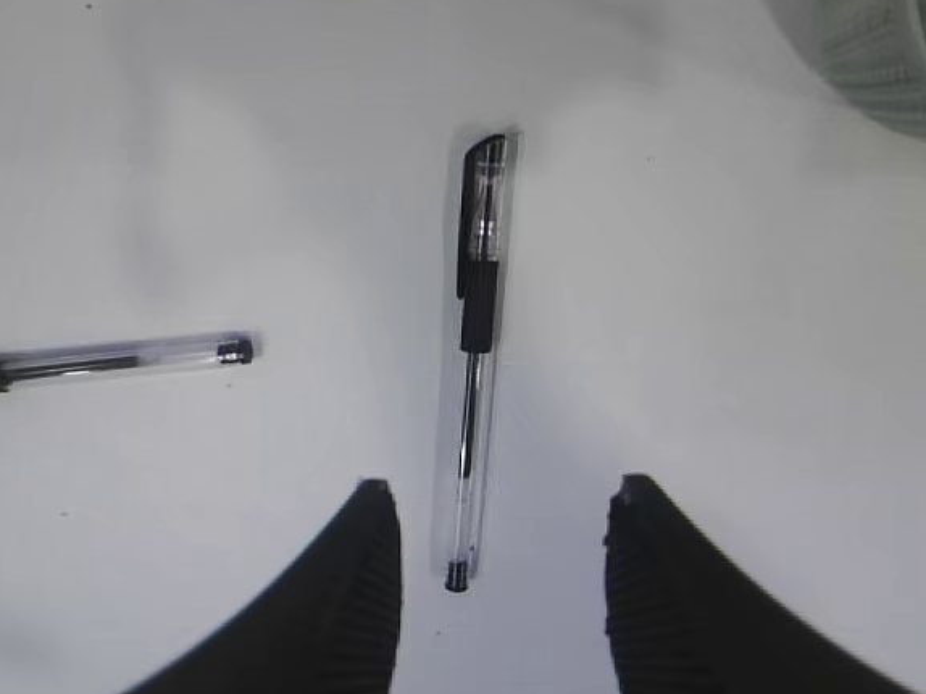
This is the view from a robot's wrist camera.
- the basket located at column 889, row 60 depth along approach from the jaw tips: 2.8 in
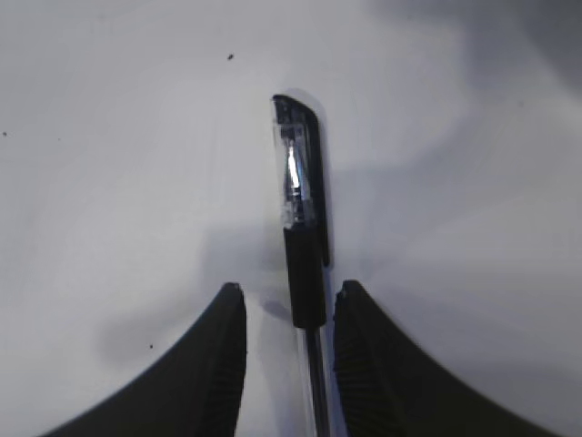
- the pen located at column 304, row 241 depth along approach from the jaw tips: 0.6 in
